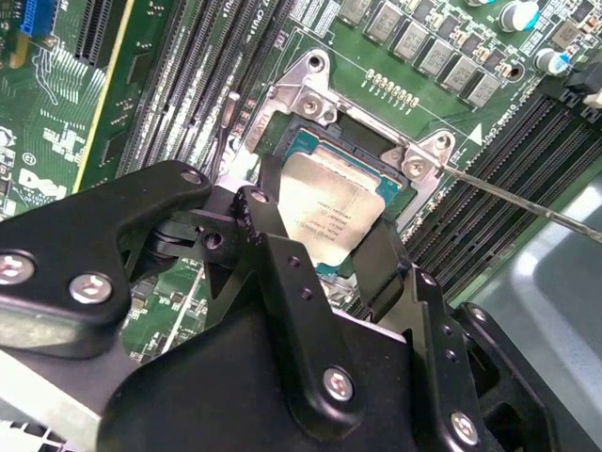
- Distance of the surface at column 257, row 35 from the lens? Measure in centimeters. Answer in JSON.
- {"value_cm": 12.5}
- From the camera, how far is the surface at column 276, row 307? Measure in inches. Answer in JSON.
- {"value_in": 3.0}
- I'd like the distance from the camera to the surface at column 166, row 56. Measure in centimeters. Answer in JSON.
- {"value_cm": 12.8}
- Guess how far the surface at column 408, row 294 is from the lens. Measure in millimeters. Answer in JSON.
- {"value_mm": 112}
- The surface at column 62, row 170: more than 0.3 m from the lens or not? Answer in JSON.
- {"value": false}
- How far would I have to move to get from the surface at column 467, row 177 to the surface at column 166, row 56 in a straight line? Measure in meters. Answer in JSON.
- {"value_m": 0.116}
